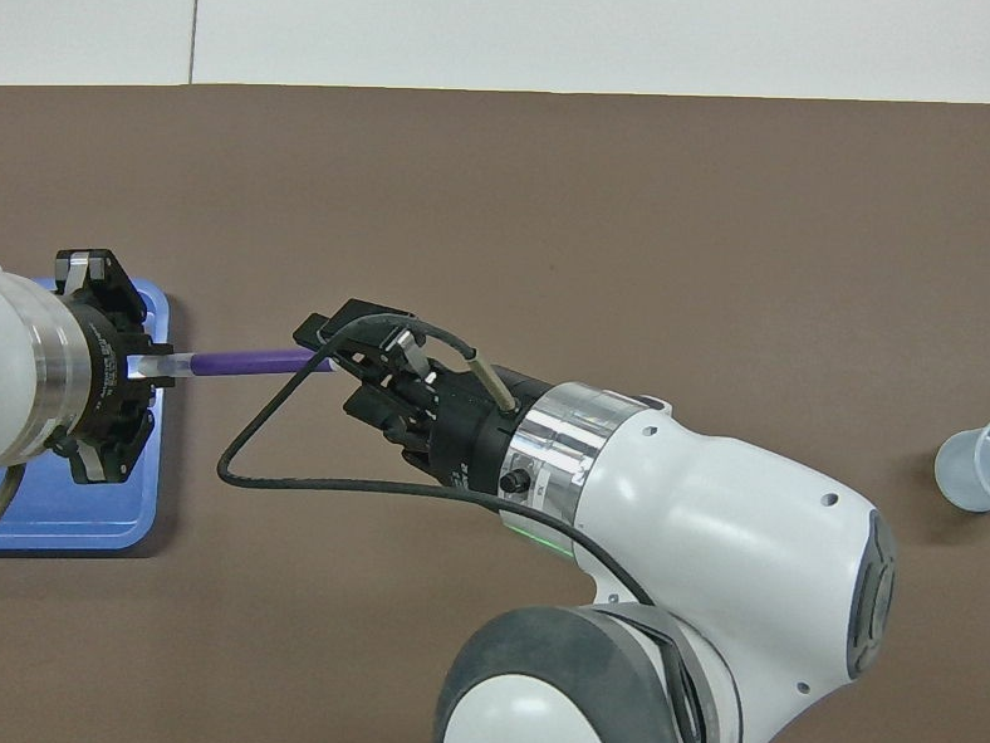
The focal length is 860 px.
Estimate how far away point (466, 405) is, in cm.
45.0
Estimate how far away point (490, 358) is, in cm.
89.4
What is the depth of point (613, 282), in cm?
90.5
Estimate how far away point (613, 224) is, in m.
0.922
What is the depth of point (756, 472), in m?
0.377
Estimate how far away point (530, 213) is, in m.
0.920
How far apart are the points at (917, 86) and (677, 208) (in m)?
0.297
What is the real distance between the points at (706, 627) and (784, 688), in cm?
4.1
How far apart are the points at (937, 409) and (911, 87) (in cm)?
35.4
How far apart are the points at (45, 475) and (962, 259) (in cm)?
97.0
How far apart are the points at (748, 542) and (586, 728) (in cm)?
10.8
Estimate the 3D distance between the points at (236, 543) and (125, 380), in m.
0.450
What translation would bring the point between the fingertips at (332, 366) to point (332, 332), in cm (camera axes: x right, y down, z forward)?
2.0, -1.3, -8.1
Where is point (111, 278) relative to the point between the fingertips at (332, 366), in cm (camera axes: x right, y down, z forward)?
-10.9, -4.5, -6.5
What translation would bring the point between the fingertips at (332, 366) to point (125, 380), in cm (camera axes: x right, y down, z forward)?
-7.9, 1.5, -11.0
